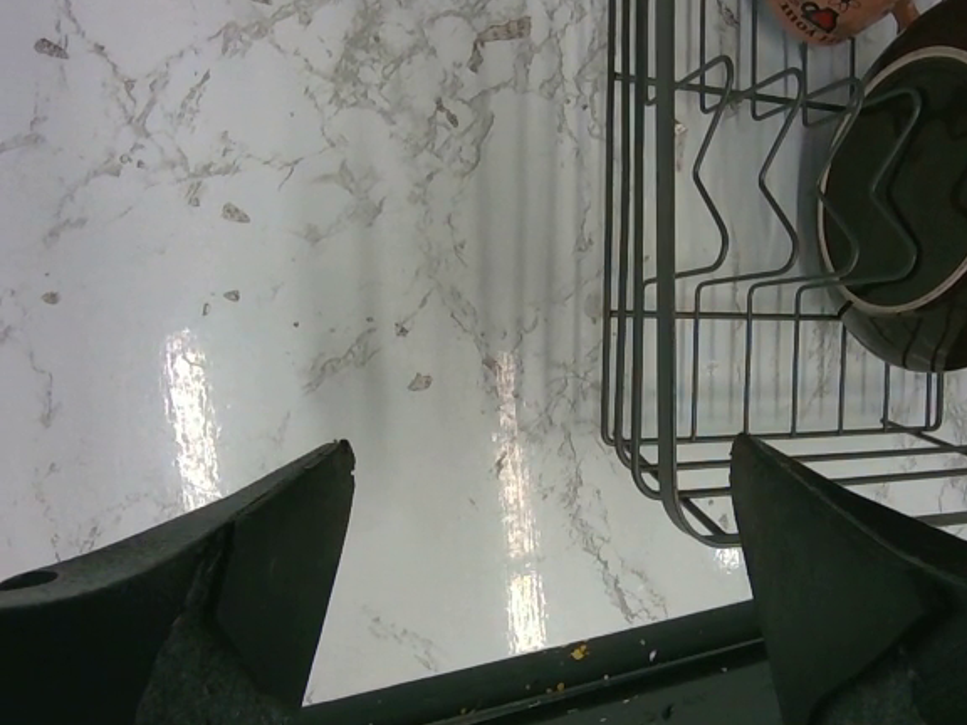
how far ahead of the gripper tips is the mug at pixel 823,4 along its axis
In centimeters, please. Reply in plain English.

Along where the gripper points, the separation between its tips and the mug at pixel 823,4 is 24.4 cm.

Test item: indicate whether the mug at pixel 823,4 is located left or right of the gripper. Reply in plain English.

Relative to the end effector, the mug at pixel 823,4 falls on the right.

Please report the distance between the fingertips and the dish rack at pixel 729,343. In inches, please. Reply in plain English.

The distance separating the dish rack at pixel 729,343 from the fingertips is 8.7 in.

